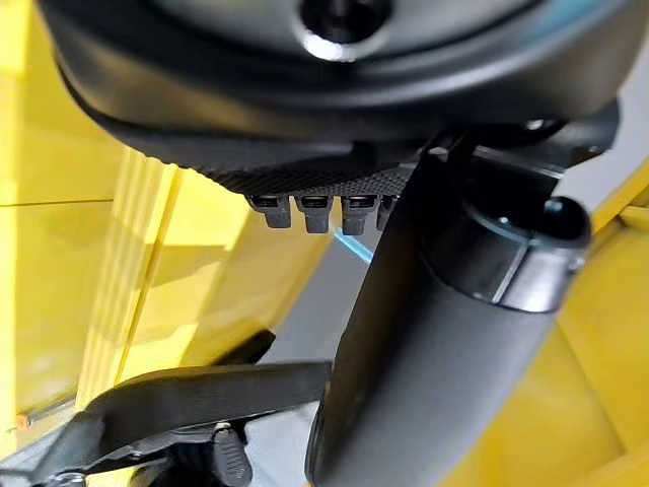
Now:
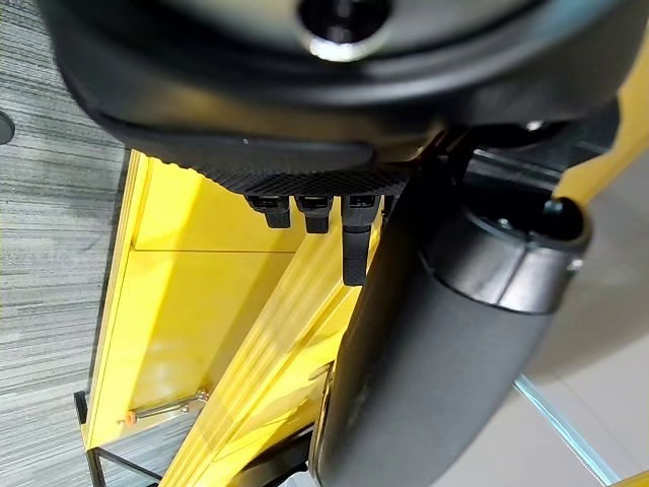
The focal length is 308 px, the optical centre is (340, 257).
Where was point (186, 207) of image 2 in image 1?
[13, 149]
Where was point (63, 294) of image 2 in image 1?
out of view
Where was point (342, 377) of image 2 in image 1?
on the gripper
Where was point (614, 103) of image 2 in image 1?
on the gripper
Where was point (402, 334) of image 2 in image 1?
on the gripper
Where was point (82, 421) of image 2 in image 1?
out of view
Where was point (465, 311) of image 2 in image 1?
on the gripper
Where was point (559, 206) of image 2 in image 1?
on the gripper
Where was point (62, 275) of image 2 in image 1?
out of view
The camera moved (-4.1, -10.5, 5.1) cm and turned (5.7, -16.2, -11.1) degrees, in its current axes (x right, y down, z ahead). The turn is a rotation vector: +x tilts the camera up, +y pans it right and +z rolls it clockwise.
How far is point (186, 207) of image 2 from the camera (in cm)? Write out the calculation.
Match in image 1: (13, 149)
Lens distortion: too large to triangulate
Depth ~ 55.6 cm
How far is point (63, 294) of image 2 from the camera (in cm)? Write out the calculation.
Match in image 1: out of view, so can't triangulate
Depth ~ 78.4 cm
